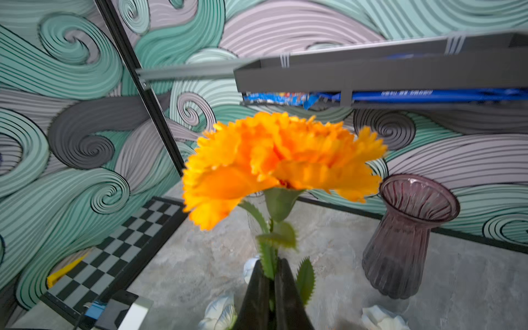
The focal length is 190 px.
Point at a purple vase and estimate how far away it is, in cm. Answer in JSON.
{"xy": [422, 205], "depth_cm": 30.5}
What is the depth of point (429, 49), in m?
0.300
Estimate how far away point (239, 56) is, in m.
0.481
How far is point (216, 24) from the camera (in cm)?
46.4
